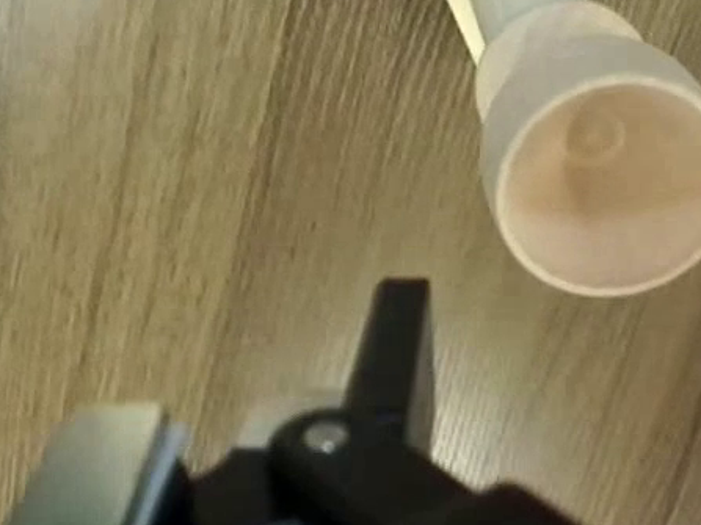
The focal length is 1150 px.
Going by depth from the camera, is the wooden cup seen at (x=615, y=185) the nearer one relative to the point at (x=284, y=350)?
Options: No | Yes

Yes

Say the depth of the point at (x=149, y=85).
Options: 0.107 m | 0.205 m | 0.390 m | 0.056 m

0.390 m

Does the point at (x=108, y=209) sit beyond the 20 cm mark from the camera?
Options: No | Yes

Yes

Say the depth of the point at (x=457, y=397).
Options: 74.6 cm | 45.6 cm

45.6 cm

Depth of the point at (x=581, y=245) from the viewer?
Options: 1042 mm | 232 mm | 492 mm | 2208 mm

232 mm

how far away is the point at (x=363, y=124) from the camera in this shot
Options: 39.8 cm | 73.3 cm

39.8 cm

